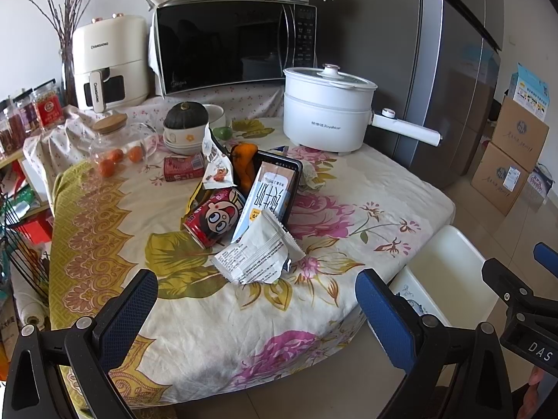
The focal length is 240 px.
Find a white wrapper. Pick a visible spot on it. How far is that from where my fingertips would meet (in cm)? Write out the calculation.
Where the fingertips would meet: at (257, 264), depth ≈ 13.1 cm
White wrapper: at (259, 253), depth ≈ 27.7 cm
Forward = object depth - fingertip depth = 27.7 - 13.1 = 14.6 cm
Right of the fingertips ≈ 0.2 cm
Down from the fingertips ≈ 2.5 cm
Straight-line distance = √(forward² + right² + down²) = √(14.6² + 0.2² + 2.5²) = 14.8 cm
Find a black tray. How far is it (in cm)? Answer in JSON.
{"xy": [297, 168], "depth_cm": 31.2}
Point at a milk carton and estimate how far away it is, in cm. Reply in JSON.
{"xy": [267, 195], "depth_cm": 30.1}
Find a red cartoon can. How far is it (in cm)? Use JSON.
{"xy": [213, 217], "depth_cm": 30.6}
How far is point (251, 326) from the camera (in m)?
0.241
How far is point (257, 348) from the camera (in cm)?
22.6
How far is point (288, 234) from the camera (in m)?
0.289
